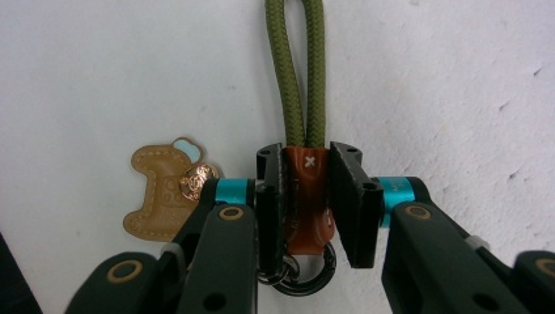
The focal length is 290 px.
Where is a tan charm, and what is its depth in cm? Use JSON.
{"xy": [161, 190], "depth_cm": 11.4}
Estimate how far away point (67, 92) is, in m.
0.113
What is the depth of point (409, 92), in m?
0.114
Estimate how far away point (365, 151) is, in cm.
11.4
